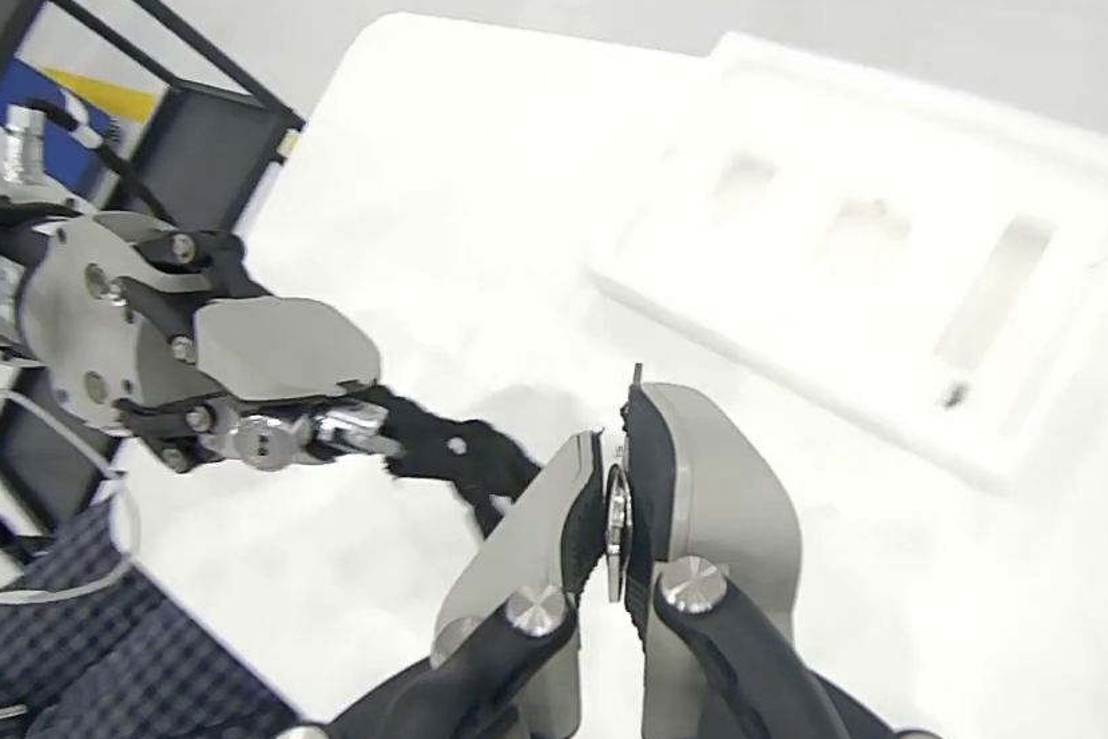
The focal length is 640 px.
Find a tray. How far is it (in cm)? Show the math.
Position in the image: (936, 140)
Edge pixels: (686, 123), (1097, 339)
Apparent size = √((1097 - 686)² + (339 - 123)²) = 464 px
Physical size ≈ 29.7 cm
Depth = focal length × physical size / apparent size = 640 × 29.7 / 464 = 41.0 cm
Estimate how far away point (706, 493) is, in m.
0.094
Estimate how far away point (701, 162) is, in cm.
44.4
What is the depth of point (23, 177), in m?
0.238
